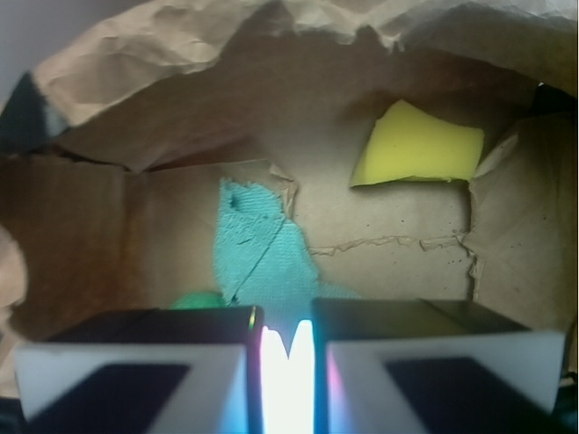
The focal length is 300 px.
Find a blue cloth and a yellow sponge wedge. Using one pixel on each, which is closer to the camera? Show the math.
Blue cloth: at (264, 266), depth ≈ 18.6 cm
Yellow sponge wedge: at (412, 145), depth ≈ 15.0 cm
Comparison: 15.0 < 18.6
Closer: yellow sponge wedge
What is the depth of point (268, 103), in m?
0.159
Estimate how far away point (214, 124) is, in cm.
16.6
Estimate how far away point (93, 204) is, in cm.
15.5
